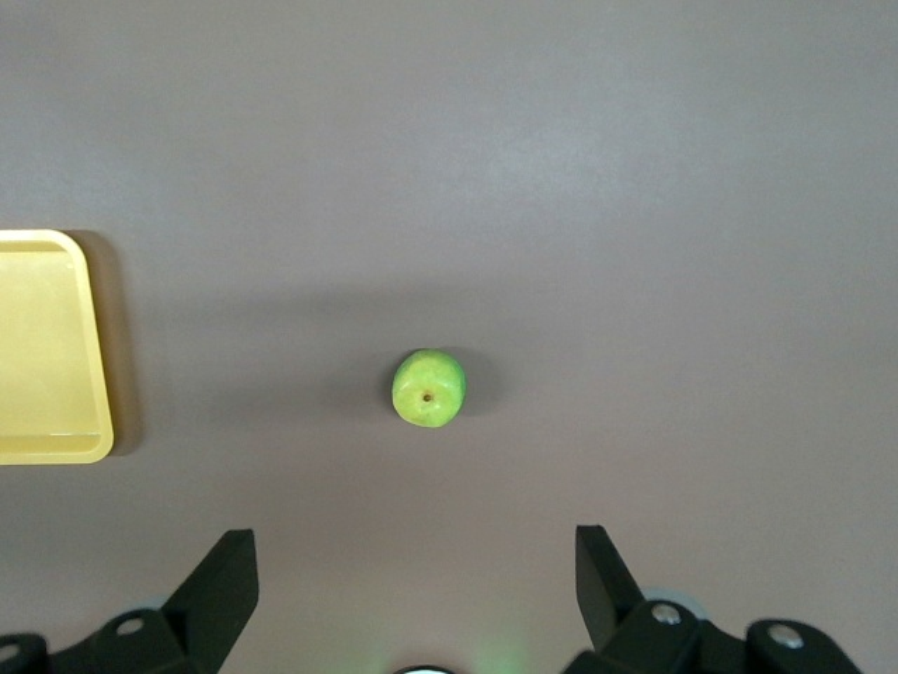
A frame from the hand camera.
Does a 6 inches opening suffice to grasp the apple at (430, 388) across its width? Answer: yes
